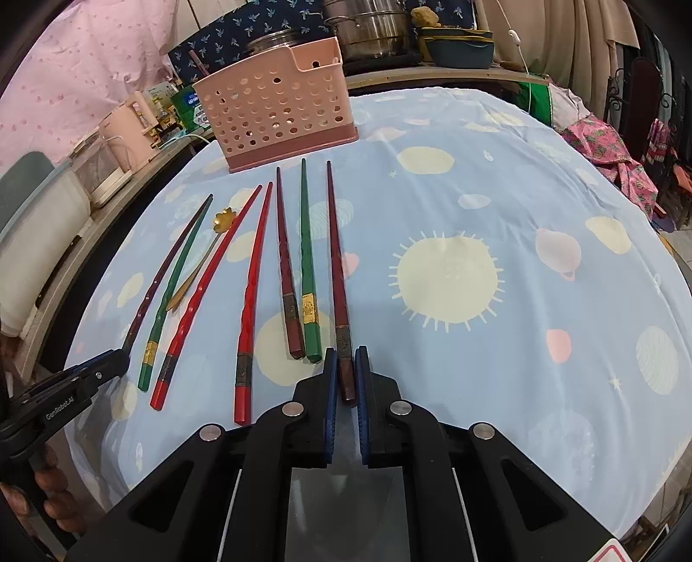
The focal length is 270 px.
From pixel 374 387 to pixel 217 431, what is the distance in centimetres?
5.3

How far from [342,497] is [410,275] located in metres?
0.121

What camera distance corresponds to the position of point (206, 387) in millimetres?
135

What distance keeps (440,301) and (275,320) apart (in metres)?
0.094

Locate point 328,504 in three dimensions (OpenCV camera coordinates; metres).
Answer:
(-0.008, 0.090, 0.087)

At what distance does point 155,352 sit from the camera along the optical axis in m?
0.160

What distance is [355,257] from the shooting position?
0.556ft

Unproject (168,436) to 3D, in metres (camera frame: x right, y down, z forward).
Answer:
(-0.109, 0.089, 0.118)

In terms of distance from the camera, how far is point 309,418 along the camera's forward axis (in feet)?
0.243

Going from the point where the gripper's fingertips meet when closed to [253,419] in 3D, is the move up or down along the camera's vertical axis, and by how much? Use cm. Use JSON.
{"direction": "down", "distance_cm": 2.8}

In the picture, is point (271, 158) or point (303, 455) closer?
point (303, 455)

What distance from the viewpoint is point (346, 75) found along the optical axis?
26.63 inches

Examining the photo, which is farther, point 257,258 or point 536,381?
point 257,258

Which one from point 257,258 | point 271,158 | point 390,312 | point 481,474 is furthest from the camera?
point 271,158

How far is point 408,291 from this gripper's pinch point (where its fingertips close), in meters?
0.051

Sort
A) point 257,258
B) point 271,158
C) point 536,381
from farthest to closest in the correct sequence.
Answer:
point 271,158, point 257,258, point 536,381

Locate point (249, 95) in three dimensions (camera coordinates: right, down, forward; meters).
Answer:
(-0.117, -0.231, 0.240)

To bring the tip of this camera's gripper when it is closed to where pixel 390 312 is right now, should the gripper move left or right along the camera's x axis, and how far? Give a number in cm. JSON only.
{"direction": "right", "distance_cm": 2.1}

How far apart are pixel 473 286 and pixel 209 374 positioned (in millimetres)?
161

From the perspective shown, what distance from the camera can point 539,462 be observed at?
0.074 m

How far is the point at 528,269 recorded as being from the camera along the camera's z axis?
133 millimetres

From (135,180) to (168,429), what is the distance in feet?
2.144

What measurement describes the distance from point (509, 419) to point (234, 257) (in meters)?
0.213

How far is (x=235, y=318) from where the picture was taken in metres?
0.162

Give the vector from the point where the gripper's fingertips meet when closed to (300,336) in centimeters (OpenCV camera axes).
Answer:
(-2.6, -1.2, 1.2)

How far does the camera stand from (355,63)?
2.093 ft

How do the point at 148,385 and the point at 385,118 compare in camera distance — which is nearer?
the point at 148,385
